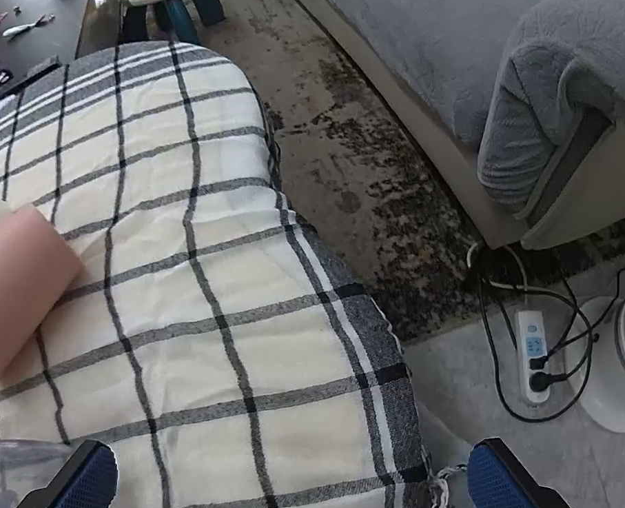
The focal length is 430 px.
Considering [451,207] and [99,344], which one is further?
[451,207]

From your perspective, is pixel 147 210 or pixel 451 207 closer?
pixel 147 210

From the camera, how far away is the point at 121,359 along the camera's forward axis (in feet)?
0.75

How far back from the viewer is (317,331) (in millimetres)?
232

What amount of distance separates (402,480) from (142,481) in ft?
0.46

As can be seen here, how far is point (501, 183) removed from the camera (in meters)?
0.49

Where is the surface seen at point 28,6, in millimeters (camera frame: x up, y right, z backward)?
(746, -767, -849)

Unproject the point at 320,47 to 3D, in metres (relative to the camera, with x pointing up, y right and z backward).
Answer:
(0.641, 0.032, -1.201)

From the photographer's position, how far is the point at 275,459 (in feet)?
0.65

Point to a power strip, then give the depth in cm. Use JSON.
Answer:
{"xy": [534, 352], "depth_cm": 67.2}

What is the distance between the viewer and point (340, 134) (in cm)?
99.2

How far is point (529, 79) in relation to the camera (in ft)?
1.13

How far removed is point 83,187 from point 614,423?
887mm

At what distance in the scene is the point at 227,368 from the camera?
223mm

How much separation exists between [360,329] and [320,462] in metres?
0.08

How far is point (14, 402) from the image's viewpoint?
21.7cm

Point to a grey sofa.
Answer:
(561, 1)

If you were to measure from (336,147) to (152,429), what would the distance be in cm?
84.9

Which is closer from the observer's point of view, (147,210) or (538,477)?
(147,210)
